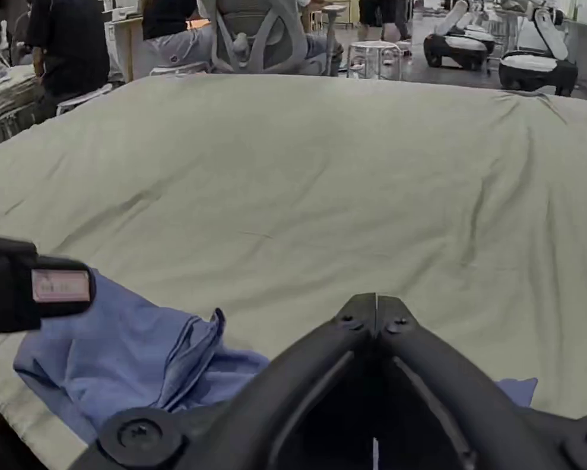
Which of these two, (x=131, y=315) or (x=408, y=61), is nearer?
(x=131, y=315)

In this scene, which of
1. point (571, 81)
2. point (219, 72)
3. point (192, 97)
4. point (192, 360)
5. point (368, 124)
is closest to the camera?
point (192, 360)

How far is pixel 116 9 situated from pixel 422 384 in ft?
10.020

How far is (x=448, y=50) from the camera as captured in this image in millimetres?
2871

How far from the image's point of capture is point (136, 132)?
29.92 inches

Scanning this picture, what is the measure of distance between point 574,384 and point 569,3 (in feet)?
11.579

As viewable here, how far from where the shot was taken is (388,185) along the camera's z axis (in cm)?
48.4

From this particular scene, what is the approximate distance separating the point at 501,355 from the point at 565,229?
0.223 m

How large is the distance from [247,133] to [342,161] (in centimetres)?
24.0

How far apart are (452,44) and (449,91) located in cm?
275.3

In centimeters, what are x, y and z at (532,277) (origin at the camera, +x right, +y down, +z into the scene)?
(24.9, 6.0, 30.2)

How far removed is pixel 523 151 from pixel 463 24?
3.638m

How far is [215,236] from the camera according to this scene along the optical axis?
0.431 m

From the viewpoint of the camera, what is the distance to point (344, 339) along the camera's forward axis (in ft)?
0.297

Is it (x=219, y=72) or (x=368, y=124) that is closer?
(x=368, y=124)

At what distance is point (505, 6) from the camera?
7.616ft

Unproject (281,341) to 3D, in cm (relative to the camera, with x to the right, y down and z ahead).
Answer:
(-1.4, 9.6, 30.5)

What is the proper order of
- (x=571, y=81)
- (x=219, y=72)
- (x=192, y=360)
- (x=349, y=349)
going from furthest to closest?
(x=571, y=81), (x=219, y=72), (x=192, y=360), (x=349, y=349)

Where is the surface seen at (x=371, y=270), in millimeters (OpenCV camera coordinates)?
(81, 39, 359)

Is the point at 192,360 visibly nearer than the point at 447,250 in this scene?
Yes

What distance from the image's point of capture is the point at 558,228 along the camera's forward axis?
1.138ft

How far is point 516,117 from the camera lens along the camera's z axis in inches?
25.62

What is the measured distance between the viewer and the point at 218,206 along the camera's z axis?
48.4cm
